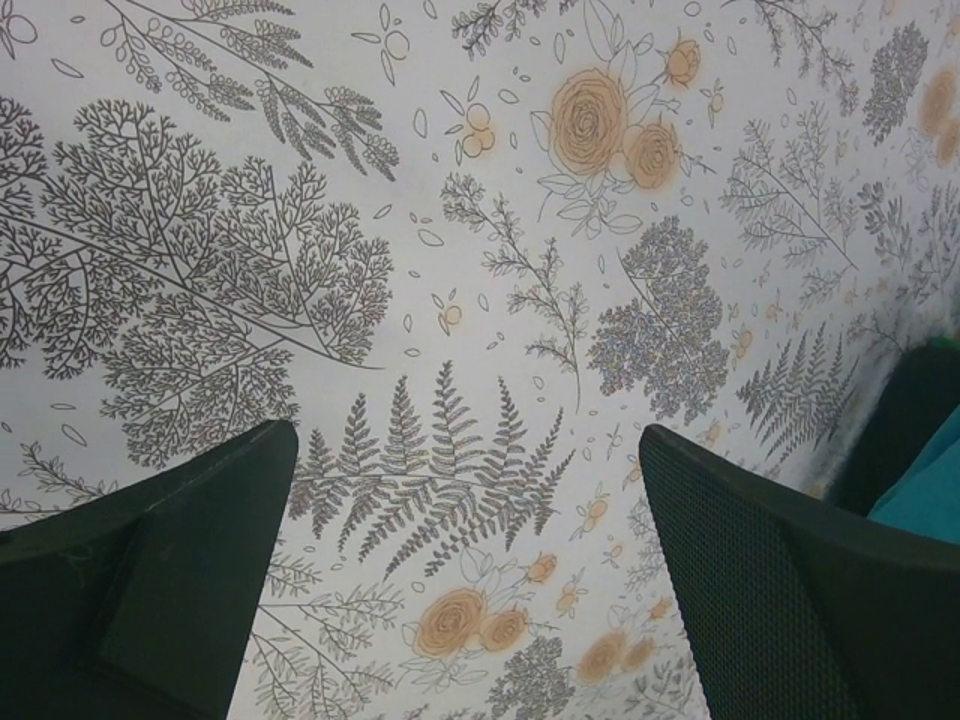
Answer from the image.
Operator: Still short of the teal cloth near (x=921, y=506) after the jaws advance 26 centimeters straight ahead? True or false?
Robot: False
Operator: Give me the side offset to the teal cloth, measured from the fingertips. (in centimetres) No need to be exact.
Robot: Right 32 centimeters
